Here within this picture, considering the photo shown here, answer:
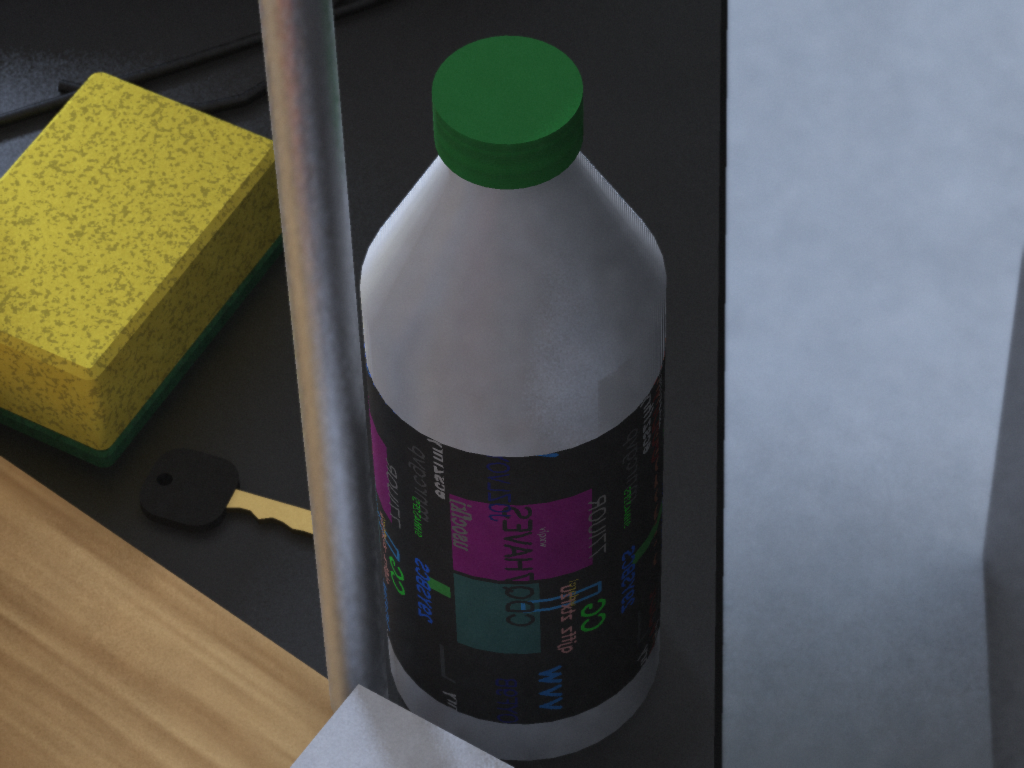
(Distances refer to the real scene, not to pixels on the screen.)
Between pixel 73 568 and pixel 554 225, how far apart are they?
0.190 m

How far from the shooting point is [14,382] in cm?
89.4

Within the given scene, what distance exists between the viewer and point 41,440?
907mm

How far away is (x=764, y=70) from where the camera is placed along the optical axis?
2.100 metres

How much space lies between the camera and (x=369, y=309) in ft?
2.485

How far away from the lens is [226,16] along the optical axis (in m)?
1.004

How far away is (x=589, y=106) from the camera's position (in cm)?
97.9

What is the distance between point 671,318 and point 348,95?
0.118 metres

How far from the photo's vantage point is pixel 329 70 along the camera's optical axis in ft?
2.211

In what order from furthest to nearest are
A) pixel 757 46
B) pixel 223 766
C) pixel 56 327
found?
pixel 757 46 → pixel 56 327 → pixel 223 766

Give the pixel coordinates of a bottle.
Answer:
[517, 418]

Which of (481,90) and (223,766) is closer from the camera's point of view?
(481,90)

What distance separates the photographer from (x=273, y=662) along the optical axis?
2.773 feet

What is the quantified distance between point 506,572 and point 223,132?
7.33 inches

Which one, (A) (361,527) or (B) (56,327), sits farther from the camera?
(B) (56,327)

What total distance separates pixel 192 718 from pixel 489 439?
12.5 cm

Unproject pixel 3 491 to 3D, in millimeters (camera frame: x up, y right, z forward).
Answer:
(-26, -123, 879)

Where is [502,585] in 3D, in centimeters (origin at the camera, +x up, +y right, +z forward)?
(-4.4, -0.2, 79.3)
